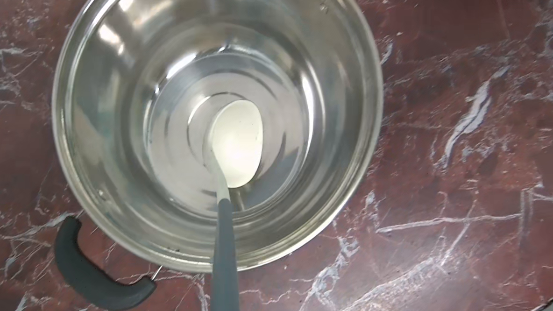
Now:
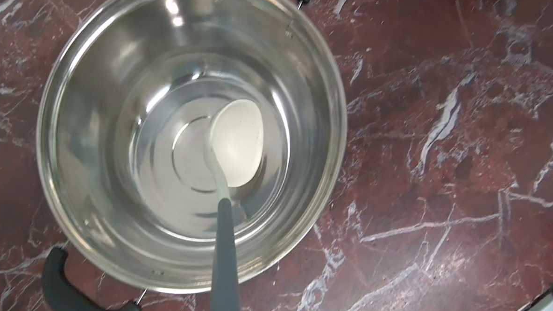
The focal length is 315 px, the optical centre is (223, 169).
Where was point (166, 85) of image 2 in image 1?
[189, 55]
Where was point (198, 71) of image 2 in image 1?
[224, 44]
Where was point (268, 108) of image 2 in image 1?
[292, 89]
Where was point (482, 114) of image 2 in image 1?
[513, 109]
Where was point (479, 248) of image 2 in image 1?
[497, 246]
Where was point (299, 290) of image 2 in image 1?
[310, 276]
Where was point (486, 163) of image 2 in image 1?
[512, 161]
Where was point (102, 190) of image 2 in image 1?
[116, 161]
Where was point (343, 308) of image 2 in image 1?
[354, 297]
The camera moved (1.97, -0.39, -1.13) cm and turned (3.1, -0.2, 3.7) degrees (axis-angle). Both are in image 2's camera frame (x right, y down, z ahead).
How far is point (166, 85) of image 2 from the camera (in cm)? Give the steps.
In image 1: (189, 55)
Lens distortion: small, but non-square pixels can throw off triangulation
Depth by eye: about 36.6 cm
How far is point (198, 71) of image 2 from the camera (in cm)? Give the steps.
In image 1: (224, 44)
Lens distortion: small, but non-square pixels can throw off triangulation
Depth by eye: about 36.7 cm
